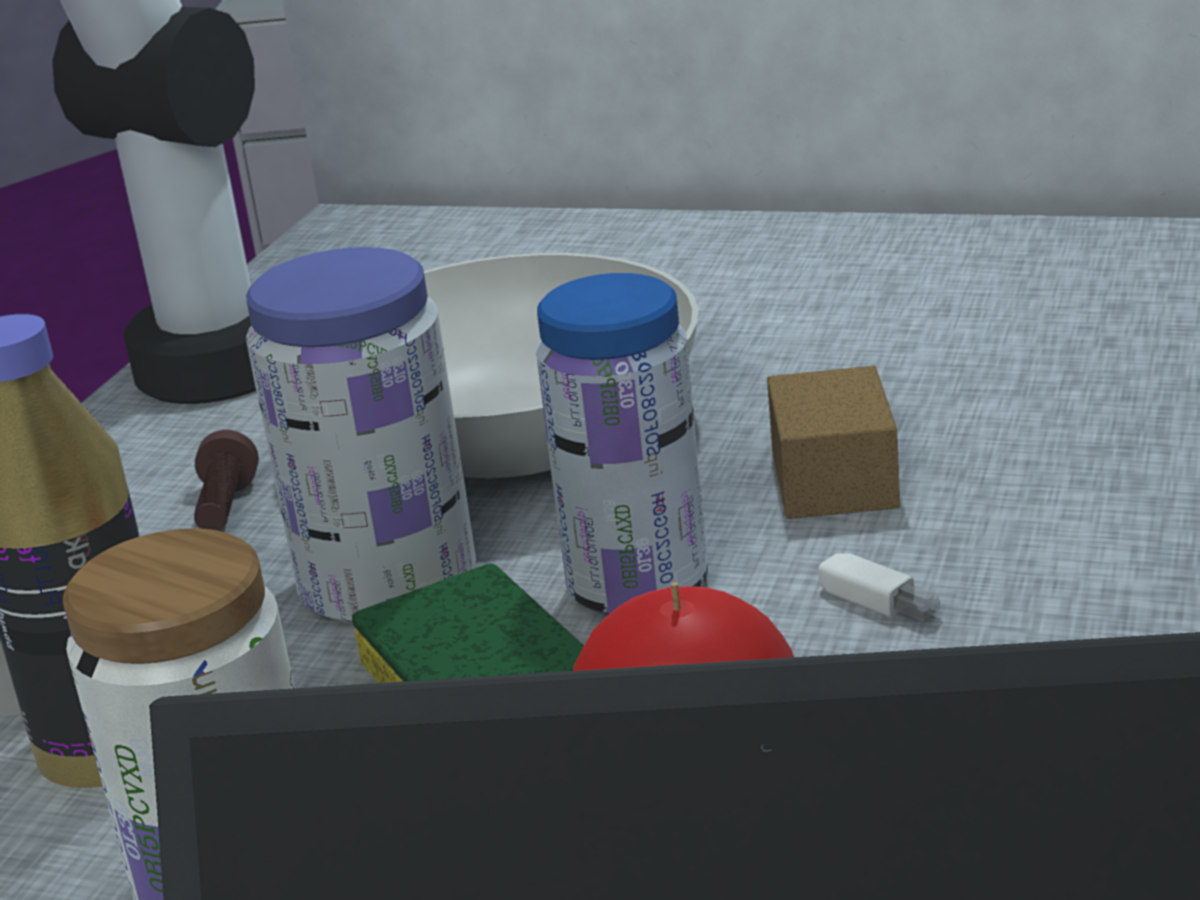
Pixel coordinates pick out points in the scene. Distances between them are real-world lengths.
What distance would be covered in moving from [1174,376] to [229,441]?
0.469 meters

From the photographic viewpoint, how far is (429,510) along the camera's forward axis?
82.7 cm

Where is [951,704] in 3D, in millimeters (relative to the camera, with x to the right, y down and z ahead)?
(78, 56, 433)

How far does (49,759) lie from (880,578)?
0.340m

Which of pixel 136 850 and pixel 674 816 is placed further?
pixel 136 850

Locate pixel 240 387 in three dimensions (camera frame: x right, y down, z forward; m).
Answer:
(-0.196, -0.034, 1.067)

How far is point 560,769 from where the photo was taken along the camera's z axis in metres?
0.441

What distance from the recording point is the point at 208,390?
3.487 feet

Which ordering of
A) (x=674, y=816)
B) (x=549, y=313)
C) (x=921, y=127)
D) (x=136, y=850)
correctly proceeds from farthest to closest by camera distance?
(x=921, y=127)
(x=549, y=313)
(x=136, y=850)
(x=674, y=816)

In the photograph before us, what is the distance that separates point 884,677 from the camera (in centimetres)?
43.5

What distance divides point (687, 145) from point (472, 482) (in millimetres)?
391

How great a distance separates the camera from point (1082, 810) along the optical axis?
1.414ft

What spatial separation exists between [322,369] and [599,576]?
0.143 m

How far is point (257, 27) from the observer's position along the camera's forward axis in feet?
7.265

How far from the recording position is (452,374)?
1040mm

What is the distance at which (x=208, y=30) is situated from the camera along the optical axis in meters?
1.005

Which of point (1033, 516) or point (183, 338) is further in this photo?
point (183, 338)
